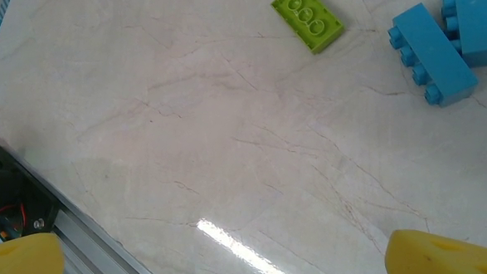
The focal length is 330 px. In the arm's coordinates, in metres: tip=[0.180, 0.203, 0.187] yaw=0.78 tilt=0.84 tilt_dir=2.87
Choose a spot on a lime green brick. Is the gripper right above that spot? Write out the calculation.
Lime green brick: pixel (313, 21)
Spot straight below the gripper: (338, 221)
Offset right in the picture ≈ -0.002 m
Offset up in the picture ≈ 0.162 m
Picture right, in the arm's axes = (cos(yaw), sin(yaw)) = (cos(0.78), sin(0.78)) = (0.711, 0.703)
Picture up, in the arm's axes = (-sin(yaw), cos(yaw)) = (-0.703, 0.711)
Move = offset right × picture right + offset up × picture up = -0.002 × (0.711, 0.703) + 0.162 × (-0.703, 0.711) = (-0.115, 0.114) m
New position = tip + move = (0.180, 0.203) + (-0.115, 0.114) = (0.065, 0.317) m
Length of the move = √((-0.115)² + 0.114²) = 0.162 m
Lined up (within 0.02 m)? 0.162 ≥ 0.02, so no
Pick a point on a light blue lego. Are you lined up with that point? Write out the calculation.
Light blue lego: pixel (416, 35)
Spot straight below the gripper: (338, 221)
Offset right in the picture ≈ 0.067 m
Offset up in the picture ≈ 0.118 m
Picture right, in the arm's axes = (cos(yaw), sin(yaw)) = (cos(0.78), sin(0.78)) = (0.711, 0.703)
Picture up, in the arm's axes = (-sin(yaw), cos(yaw)) = (-0.703, 0.711)
Move = offset right × picture right + offset up × picture up = 0.067 × (0.711, 0.703) + 0.118 × (-0.703, 0.711) = (-0.035, 0.131) m
New position = tip + move = (0.180, 0.203) + (-0.035, 0.131) = (0.145, 0.334) m
Length of the move = √((-0.035)² + 0.131²) = 0.136 m
Lined up (within 0.02 m)? 0.136 ≥ 0.02, so no
